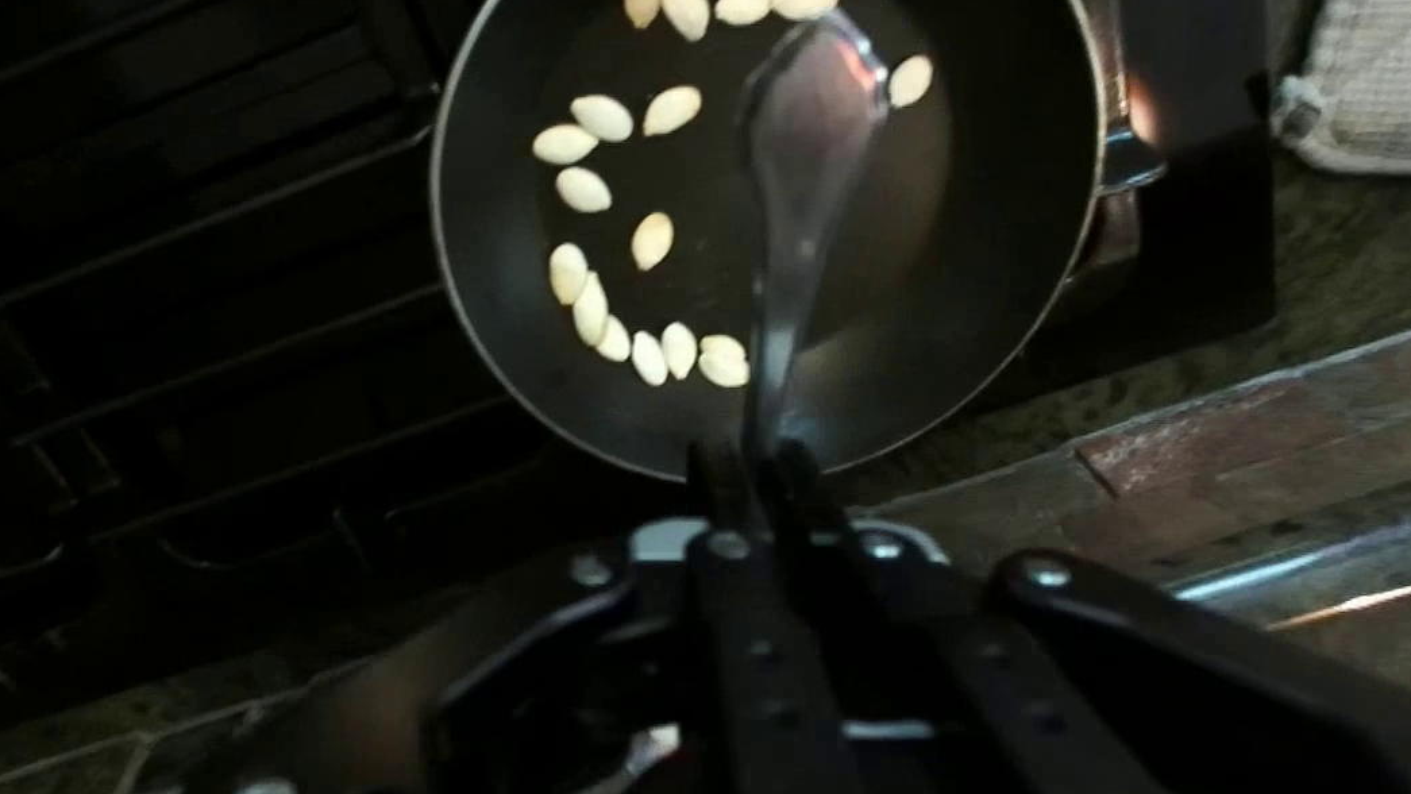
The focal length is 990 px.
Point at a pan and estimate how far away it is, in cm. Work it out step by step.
Position in the image: (967, 212)
Edge pixels: (431, 199), (1094, 199)
Apparent span = 1094 - 431 = 663 px
Physical span: about 20.0 cm
Depth = focal length * physical span / apparent span = 990 * 20.0 / 663 = 29.9 cm
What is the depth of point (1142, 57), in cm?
37.2
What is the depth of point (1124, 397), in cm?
45.2
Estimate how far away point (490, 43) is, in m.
0.279
